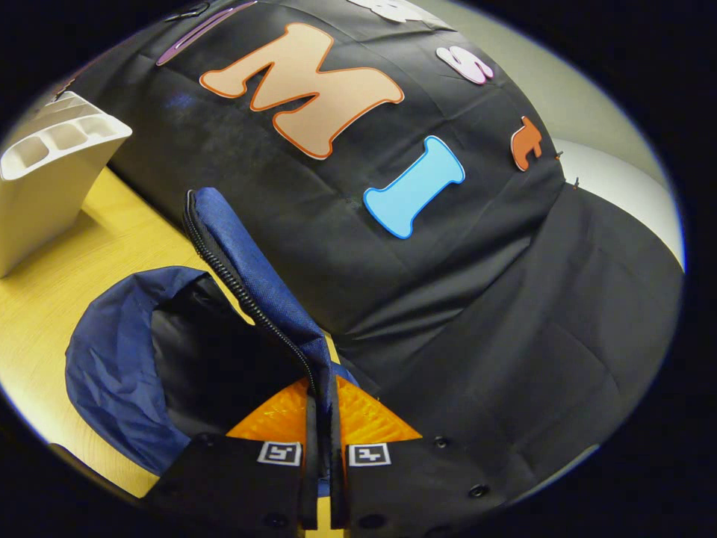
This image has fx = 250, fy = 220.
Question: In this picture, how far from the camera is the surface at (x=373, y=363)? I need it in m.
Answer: 0.762 m

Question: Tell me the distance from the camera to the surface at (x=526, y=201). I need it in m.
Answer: 0.690 m

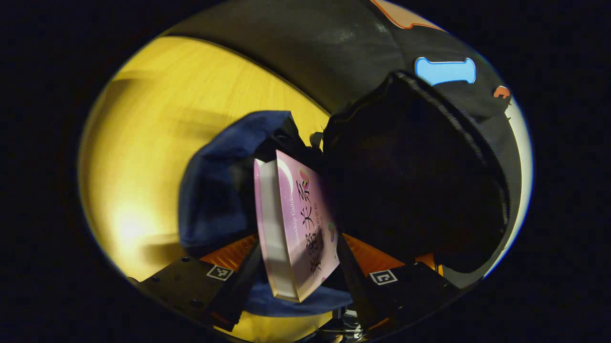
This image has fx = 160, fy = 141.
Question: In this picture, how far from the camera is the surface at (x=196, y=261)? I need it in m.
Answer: 0.064 m

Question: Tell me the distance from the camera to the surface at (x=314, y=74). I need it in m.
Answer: 0.300 m

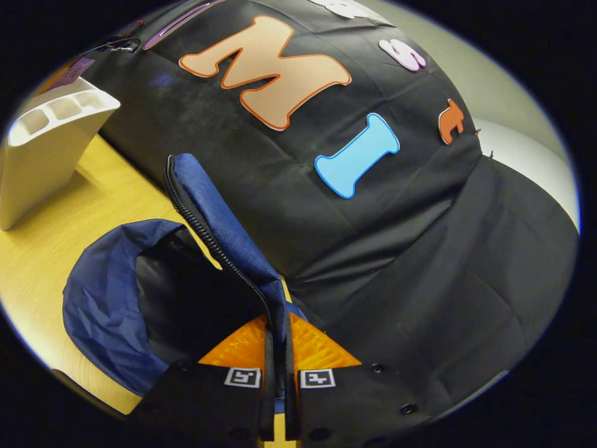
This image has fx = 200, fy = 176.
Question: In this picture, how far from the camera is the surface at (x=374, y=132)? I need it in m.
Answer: 0.507 m

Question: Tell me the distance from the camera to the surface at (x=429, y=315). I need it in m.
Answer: 0.581 m

